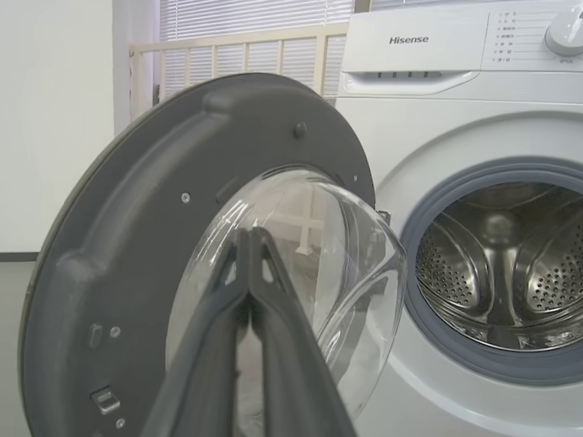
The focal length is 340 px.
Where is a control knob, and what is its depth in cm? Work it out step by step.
Position in the image: (573, 32)
Endpoints: (564, 10), (581, 53)
Span in pixels = √((581 − 564)² + (53 − 10)²) = 46 px
Actual span ≈ 5.9 cm
Distance from the camera = focal length × actual span ÷ span in pixels = 340 × 5.9 ÷ 46 = 43.6 cm
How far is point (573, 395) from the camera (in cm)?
47.6
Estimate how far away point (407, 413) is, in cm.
58.8
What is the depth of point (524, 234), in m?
0.770
